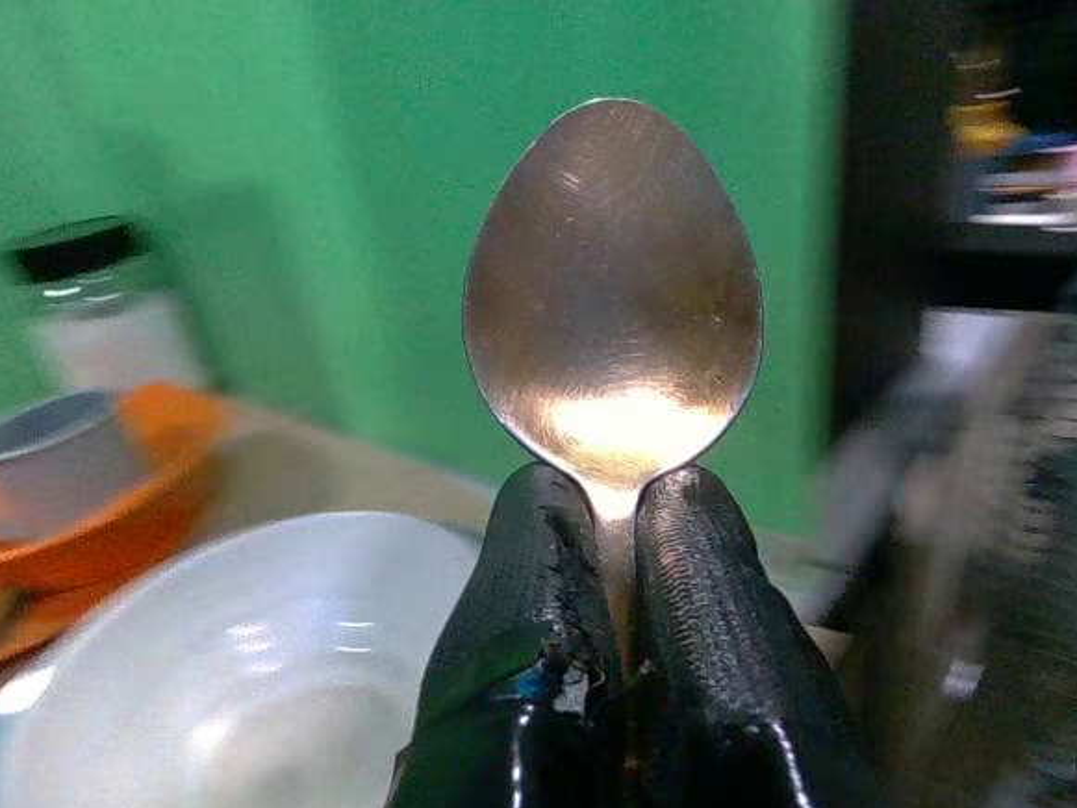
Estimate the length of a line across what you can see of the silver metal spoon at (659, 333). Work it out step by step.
Actual size ≈ 4.3 cm
Edge pixels: (503, 424), (758, 276)
Size in pixels = √((758 - 503)² + (424 - 276)²) = 295 px
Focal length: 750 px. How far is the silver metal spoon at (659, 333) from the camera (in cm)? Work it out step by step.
Distance from the camera = focal length × actual size / size in pixels = 750 × 4.3 / 295 = 10.9 cm
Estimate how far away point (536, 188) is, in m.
0.11
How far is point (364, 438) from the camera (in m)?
0.49
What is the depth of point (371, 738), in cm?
26.0
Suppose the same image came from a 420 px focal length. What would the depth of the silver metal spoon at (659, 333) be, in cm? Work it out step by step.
Distance from the camera = focal length × actual size / size in pixels = 420 × 4.3 / 295 = 6.1 cm
